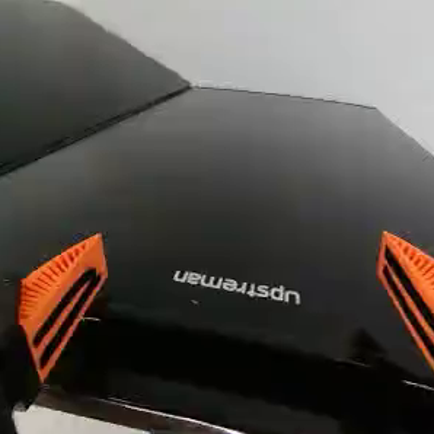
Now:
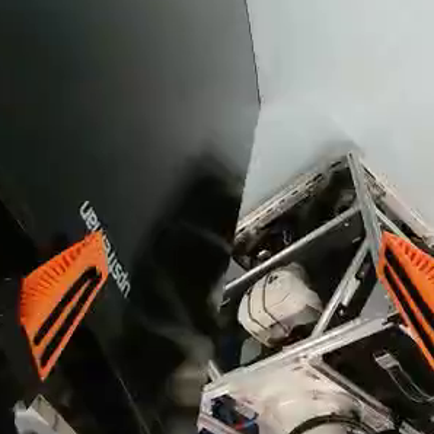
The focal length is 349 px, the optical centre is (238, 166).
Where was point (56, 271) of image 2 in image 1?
on the gripper
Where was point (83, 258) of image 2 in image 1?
on the gripper
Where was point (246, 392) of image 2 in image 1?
out of view
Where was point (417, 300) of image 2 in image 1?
on the gripper
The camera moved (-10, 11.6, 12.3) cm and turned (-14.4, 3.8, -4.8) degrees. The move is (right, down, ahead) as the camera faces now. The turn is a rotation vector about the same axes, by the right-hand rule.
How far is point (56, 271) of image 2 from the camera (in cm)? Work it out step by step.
Match in image 1: it moves with the camera, so can't triangulate
Depth ≈ 14.2 cm
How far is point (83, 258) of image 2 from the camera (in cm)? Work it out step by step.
Match in image 1: it moves with the camera, so can't triangulate
Depth ≈ 16.2 cm
